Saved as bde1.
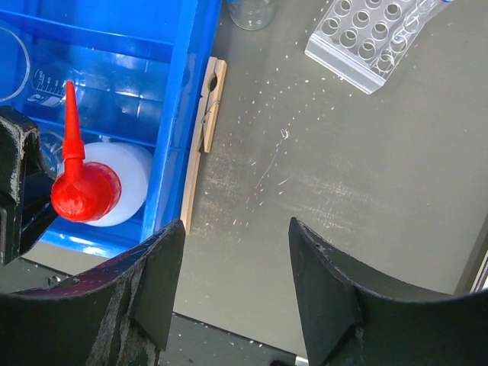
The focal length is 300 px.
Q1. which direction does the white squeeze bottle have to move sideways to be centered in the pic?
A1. right

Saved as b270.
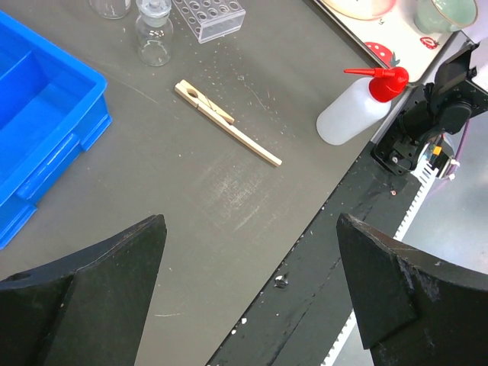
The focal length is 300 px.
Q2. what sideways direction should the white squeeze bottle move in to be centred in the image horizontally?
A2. left

